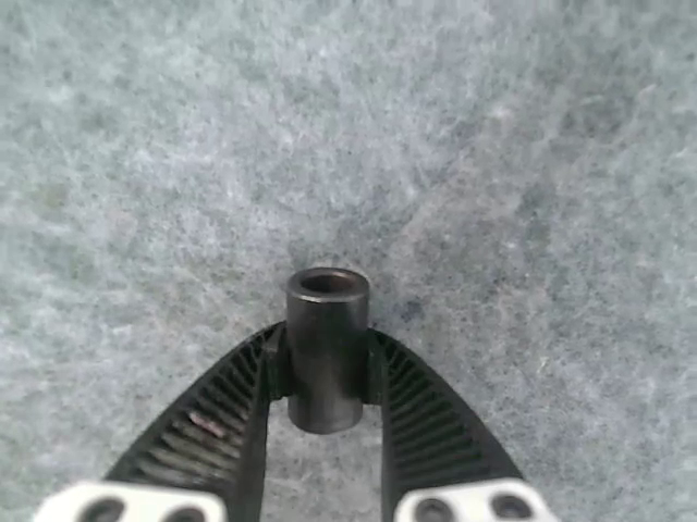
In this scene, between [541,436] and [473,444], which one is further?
[541,436]

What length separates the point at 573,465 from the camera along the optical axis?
5.37 inches

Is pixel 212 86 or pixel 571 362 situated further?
pixel 571 362

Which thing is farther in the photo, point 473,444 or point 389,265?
point 389,265

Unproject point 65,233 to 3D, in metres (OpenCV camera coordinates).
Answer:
(-0.067, -0.007, 0.112)

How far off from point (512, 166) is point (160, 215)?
8.3 centimetres

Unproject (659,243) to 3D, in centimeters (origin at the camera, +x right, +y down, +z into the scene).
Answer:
(7.5, -0.5, 12.3)

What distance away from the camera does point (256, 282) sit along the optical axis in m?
0.118

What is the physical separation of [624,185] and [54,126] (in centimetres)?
13.2

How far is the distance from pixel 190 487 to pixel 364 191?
7.1 centimetres

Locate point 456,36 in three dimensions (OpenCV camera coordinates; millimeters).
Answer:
(22, -50, 110)

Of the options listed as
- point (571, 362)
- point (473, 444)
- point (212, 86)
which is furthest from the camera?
point (571, 362)

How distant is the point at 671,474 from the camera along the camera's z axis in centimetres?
14.0

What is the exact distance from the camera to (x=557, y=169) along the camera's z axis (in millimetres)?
117

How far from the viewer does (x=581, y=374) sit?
0.130 metres

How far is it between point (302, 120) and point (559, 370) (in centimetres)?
9.1

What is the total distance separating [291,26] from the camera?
10.7 cm

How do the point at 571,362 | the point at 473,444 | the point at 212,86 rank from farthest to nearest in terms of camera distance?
1. the point at 571,362
2. the point at 212,86
3. the point at 473,444

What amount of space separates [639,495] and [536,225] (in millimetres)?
87

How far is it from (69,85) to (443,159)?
84 millimetres

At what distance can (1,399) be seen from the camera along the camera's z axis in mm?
118

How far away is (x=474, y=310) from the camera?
0.405 ft

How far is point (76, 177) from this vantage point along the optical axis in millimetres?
110
